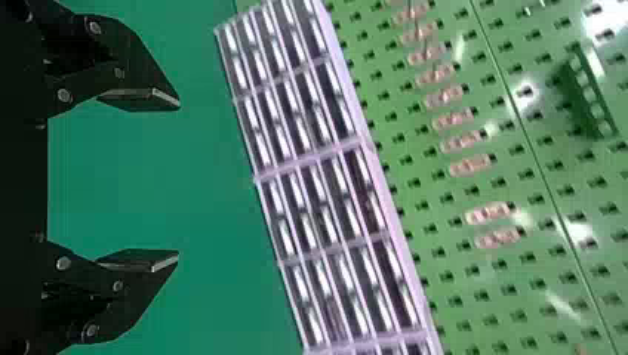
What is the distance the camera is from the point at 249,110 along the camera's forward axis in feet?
2.010

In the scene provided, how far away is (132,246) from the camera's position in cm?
33.0

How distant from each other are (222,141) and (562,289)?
0.662m

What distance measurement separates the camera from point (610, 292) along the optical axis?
549 millimetres

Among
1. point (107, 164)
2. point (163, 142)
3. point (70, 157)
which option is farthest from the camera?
point (163, 142)

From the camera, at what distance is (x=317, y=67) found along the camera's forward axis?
1.894 feet

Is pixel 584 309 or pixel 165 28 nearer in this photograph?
pixel 165 28

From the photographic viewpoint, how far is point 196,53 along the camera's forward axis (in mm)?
567

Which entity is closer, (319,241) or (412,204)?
(319,241)

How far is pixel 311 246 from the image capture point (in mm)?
564

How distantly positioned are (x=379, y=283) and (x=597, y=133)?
1.511 feet

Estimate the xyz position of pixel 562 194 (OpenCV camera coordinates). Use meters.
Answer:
(0.450, 0.026, 0.577)

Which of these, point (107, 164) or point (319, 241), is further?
point (319, 241)

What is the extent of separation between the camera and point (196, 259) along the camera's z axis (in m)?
0.409

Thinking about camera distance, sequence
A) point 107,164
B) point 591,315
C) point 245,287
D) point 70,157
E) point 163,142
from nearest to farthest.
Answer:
point 70,157 < point 107,164 < point 163,142 < point 245,287 < point 591,315

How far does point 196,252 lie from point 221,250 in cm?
5.2

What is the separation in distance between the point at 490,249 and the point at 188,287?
1.771 ft

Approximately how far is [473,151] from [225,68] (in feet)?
1.699

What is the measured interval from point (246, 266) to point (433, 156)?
0.422m

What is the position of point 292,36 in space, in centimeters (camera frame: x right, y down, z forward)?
(-4.3, -26.9, 59.3)

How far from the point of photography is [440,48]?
2.144ft

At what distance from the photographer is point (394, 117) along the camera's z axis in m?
0.682

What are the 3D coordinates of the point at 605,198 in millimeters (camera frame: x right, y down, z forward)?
(509, 33, 556)
